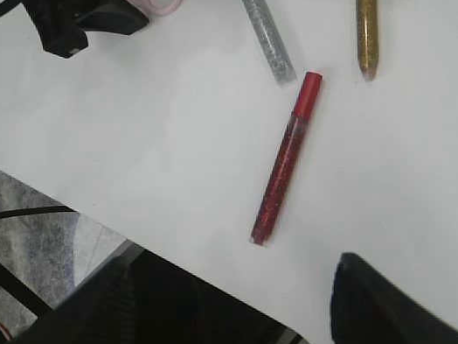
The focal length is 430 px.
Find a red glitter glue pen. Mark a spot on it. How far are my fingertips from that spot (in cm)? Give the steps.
Where the fingertips would meet: at (230, 267), depth ≈ 12.1 cm
Red glitter glue pen: at (295, 132), depth ≈ 30.6 cm
Ahead = object depth − fingertip depth = 30.6 − 12.1 = 18.5 cm
Right of the fingertips ≈ 4.5 cm
Down from the fingertips ≈ -5.7 cm
Total distance = √(ahead² + right² + down²) = √(18.5² + 4.5² + (-5.7)²) = 19.9 cm
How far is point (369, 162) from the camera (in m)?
0.302
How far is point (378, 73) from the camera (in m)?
0.300
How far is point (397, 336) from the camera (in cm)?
7.8
